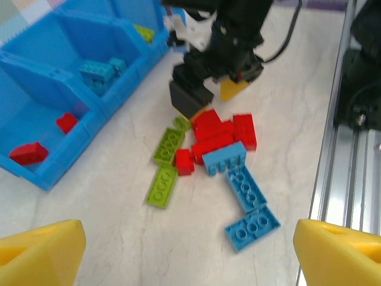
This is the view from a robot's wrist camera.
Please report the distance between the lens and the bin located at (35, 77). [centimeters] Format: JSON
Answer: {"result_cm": 39}
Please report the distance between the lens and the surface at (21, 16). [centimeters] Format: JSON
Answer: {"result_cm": 59}
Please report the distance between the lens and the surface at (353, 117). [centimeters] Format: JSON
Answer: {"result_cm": 37}
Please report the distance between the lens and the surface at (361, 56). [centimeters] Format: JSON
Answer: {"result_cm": 37}
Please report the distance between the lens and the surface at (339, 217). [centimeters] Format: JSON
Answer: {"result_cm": 31}
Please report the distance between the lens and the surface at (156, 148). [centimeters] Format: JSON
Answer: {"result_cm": 40}
